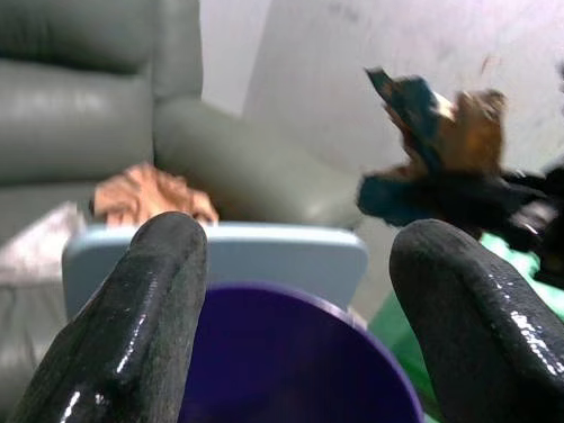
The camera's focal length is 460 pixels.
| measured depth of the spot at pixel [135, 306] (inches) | 2.5 |
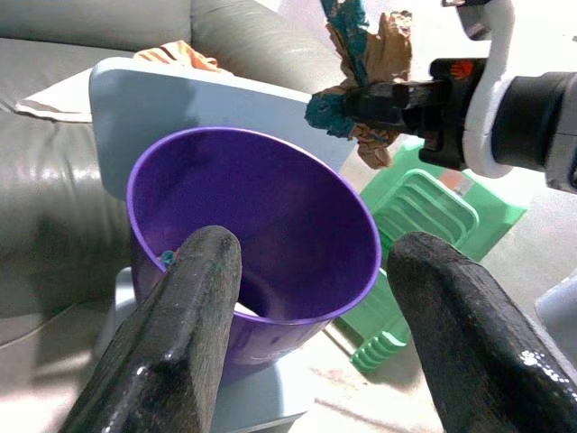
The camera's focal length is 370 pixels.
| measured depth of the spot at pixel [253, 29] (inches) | 35.1 |
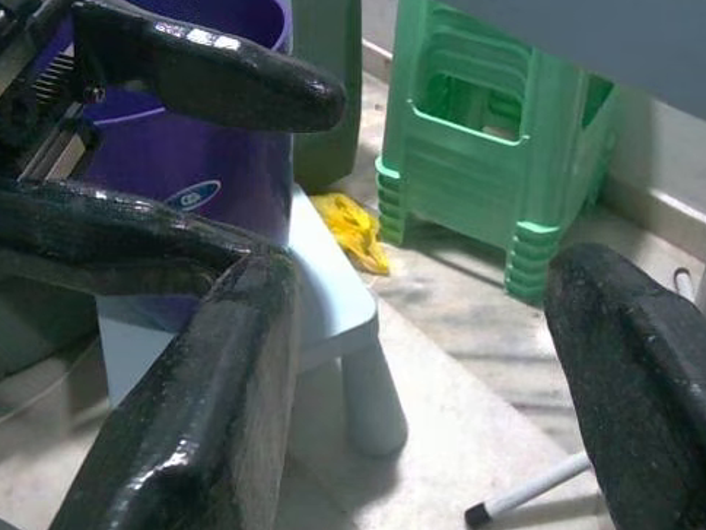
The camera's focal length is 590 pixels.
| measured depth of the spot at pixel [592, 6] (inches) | 7.8 |
